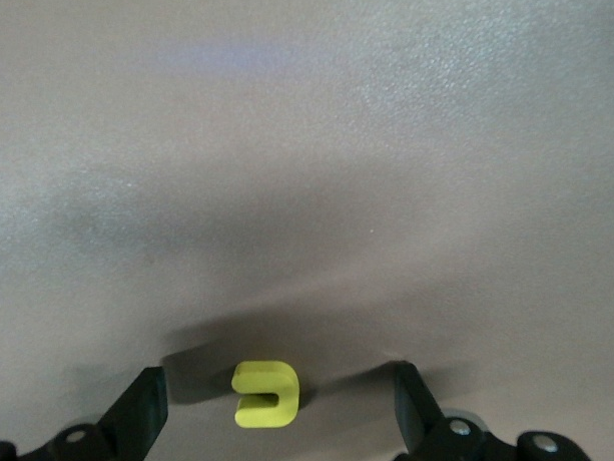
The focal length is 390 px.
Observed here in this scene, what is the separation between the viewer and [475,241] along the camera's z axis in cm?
13.3

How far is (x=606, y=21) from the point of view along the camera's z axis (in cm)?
11.8

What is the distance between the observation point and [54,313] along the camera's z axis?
0.143m

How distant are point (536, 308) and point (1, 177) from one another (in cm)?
19.3

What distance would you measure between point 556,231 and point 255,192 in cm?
10.3

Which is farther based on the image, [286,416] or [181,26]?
[286,416]

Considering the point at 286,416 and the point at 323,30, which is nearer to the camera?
the point at 323,30

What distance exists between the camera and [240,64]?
0.403 feet

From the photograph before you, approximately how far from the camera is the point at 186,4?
0.120 metres

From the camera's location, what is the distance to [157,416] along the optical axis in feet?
0.458

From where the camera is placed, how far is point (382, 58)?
0.400 ft

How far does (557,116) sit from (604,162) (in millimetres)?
22

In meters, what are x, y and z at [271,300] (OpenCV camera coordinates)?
(-0.013, 0.025, 0.140)

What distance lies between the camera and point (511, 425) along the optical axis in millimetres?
147

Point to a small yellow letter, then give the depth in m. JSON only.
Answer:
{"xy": [266, 394], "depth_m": 0.148}

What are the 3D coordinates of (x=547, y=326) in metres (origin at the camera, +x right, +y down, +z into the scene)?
(0.087, 0.035, 0.139)

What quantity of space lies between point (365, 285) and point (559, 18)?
0.104 metres
